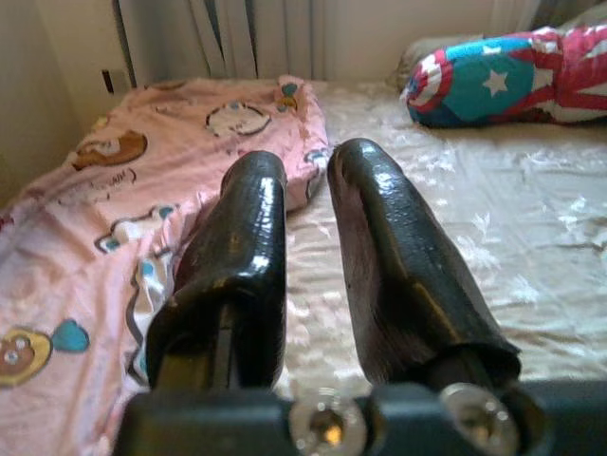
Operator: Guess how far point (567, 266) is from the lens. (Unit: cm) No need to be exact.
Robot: 65 cm
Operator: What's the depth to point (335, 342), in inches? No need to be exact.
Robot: 21 in
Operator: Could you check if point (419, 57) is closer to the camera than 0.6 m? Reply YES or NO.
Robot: NO
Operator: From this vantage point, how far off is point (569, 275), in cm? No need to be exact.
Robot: 63 cm
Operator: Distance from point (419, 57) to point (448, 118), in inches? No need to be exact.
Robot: 10 in
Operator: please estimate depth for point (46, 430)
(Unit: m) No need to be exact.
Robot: 0.39 m
